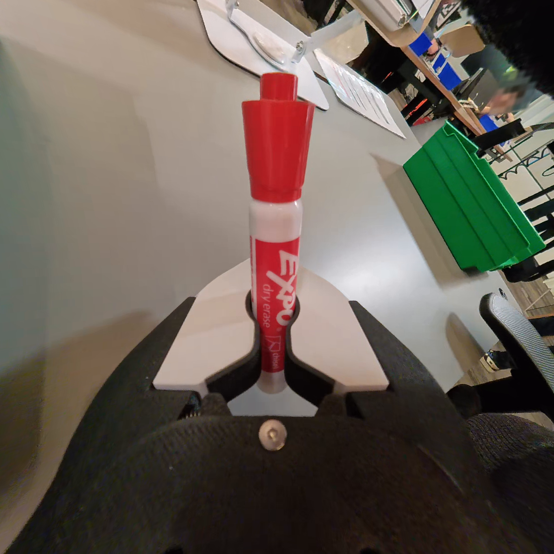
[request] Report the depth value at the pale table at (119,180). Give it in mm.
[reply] 163 mm
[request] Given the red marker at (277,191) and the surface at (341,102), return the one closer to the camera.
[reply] the red marker at (277,191)
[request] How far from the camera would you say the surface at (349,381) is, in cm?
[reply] 6.5 cm
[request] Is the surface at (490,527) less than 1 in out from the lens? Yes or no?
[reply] no
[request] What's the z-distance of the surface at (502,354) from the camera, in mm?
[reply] 1774 mm
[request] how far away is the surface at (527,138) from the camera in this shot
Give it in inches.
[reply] 124.4 in
